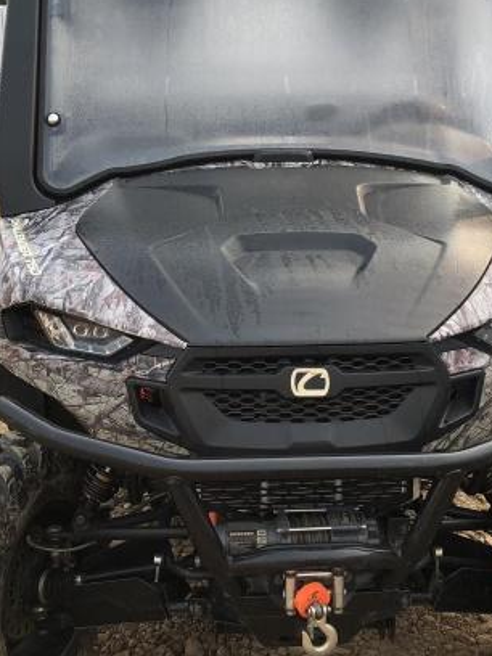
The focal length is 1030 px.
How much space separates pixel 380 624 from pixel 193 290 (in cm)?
103

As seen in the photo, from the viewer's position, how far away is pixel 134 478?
2.72 m

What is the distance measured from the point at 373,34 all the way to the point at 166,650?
2.01 m

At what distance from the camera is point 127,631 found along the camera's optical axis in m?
3.41

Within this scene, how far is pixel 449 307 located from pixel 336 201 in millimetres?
512

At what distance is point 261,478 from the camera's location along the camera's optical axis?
2194mm

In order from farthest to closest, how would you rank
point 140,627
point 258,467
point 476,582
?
point 140,627
point 476,582
point 258,467

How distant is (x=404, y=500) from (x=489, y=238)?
0.67m

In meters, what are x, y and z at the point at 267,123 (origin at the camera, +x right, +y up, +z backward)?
(0.06, 0.59, -2.94)

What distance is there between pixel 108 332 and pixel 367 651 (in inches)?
59.3

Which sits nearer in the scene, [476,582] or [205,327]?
[205,327]

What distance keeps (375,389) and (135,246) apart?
2.21 feet

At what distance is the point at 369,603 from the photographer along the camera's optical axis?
8.00 ft

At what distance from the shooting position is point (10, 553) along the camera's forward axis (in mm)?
2642

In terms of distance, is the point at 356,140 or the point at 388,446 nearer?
the point at 388,446

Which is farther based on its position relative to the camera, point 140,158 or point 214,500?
point 140,158

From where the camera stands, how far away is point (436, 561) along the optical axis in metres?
2.67

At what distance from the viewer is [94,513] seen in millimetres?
2884

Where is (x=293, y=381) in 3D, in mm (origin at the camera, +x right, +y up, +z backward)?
(103, -117, -2231)

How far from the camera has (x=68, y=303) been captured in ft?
7.88

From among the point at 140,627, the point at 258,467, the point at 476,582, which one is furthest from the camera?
the point at 140,627

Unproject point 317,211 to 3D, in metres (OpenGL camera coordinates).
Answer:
(0.18, 0.30, -2.60)

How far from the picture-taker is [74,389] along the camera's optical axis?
2396 millimetres
